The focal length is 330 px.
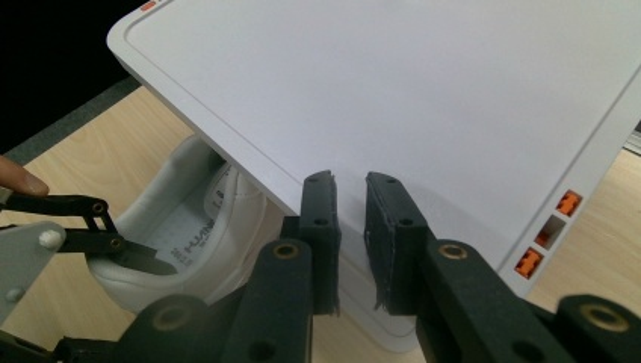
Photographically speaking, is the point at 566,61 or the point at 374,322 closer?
the point at 566,61

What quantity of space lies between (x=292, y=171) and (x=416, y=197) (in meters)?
0.046

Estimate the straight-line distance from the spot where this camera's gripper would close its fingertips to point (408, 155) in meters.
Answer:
0.035

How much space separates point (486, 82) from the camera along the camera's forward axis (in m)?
0.151

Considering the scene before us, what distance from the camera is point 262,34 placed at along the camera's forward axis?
178 mm

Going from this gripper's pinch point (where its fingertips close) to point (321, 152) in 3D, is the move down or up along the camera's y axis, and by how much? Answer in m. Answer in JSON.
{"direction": "up", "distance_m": 0.019}

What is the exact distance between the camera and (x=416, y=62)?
16.0 cm

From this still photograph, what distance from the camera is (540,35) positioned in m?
0.163

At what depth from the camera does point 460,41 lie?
0.164m

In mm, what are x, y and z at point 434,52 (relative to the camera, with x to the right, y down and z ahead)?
(57, -64, 162)

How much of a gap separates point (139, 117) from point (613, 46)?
0.439 metres

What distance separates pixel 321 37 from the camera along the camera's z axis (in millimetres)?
173

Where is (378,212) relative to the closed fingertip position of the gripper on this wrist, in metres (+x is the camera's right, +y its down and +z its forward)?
(0.006, 0.002, -0.027)

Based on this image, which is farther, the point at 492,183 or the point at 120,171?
the point at 120,171

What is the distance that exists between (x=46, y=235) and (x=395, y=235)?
167 mm

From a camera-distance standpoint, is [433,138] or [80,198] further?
[80,198]

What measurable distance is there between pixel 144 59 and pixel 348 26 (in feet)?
0.363

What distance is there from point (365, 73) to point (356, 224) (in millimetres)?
86

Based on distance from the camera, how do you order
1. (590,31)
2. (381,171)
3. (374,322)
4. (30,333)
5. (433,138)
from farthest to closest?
(30,333)
(374,322)
(590,31)
(433,138)
(381,171)

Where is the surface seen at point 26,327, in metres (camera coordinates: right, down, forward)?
(-0.252, 0.126, 0.281)

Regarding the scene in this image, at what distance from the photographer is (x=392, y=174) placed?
0.116m

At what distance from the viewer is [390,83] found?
154mm

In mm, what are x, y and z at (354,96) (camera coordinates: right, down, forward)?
(16, -39, 152)

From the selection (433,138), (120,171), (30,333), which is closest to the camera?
(433,138)

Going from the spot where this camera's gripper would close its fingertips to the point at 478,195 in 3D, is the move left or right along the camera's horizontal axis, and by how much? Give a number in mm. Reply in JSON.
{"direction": "right", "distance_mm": 50}

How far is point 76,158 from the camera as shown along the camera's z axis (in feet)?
1.265
